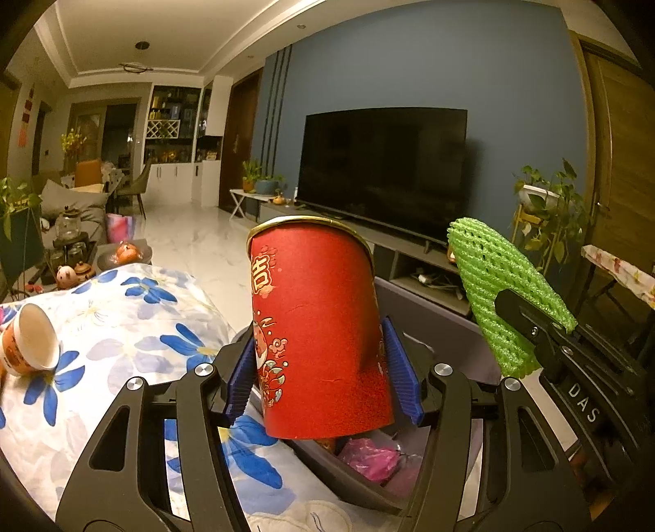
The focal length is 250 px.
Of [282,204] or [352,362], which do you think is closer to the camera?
[352,362]

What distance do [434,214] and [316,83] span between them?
1.857 m

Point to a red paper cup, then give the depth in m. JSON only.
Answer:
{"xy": [315, 327], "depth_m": 0.080}

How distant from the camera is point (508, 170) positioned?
112.7cm

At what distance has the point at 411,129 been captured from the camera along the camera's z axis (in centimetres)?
138.6

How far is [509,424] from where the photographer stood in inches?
1.71

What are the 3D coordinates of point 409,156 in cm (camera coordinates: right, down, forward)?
(54.2, -66.6, 144.0)

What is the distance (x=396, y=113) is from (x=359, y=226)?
864 millimetres

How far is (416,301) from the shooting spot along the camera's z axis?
308 mm

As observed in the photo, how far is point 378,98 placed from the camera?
1.667 meters

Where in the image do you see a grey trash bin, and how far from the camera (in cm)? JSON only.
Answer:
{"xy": [441, 327], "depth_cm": 29.0}

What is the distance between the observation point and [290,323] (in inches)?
3.16

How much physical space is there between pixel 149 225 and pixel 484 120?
3.602m

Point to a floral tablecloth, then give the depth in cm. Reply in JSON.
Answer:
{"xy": [123, 311], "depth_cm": 23.2}

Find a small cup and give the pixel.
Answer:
(30,343)

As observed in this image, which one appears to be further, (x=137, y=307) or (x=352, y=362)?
(x=137, y=307)

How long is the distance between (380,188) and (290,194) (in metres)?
1.269

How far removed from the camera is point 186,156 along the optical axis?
4005mm

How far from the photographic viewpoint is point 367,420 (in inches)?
2.76

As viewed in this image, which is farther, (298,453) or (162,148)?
(162,148)

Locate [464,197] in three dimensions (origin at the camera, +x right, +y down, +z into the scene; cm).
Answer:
(88.6, -40.7, 138.1)
